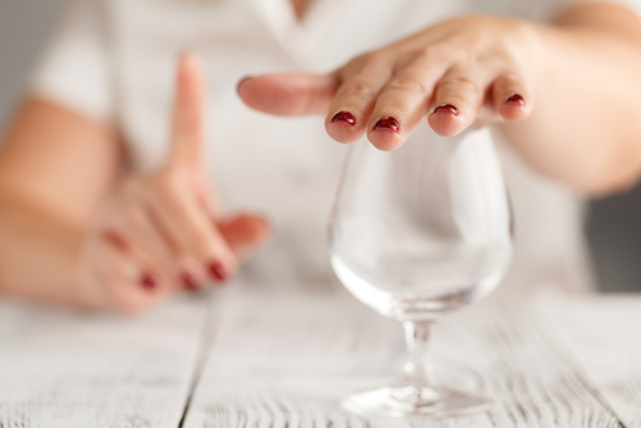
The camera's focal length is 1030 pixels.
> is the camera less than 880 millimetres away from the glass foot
yes
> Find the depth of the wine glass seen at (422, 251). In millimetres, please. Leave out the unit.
463
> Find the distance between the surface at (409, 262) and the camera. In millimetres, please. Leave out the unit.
465
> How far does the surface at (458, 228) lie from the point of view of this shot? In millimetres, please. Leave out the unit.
460
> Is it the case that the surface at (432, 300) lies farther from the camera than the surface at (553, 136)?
no
